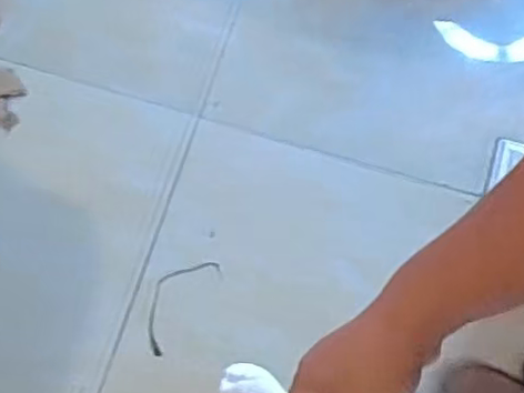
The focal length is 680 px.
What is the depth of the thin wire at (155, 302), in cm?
96.1
